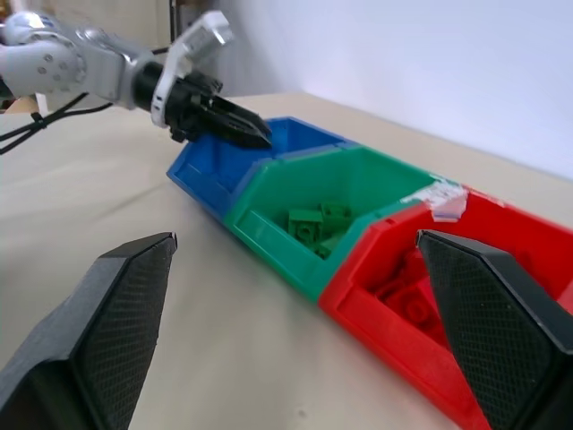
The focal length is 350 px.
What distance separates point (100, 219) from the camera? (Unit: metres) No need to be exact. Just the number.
0.35

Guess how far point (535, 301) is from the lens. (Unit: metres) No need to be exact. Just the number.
0.06

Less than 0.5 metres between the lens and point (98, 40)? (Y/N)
Y.

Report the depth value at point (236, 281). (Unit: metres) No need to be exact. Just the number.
0.29

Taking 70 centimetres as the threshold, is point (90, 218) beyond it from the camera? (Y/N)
N.

